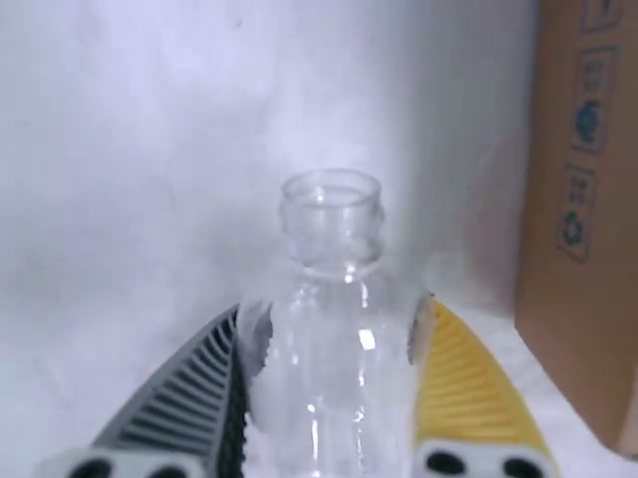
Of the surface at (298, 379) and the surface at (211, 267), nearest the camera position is the surface at (298, 379).
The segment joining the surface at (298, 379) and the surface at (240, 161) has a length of 6 centimetres.
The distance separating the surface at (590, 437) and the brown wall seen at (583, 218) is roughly 10 centimetres.
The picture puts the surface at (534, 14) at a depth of 11 centimetres.
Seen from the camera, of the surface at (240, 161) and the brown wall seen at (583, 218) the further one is the surface at (240, 161).
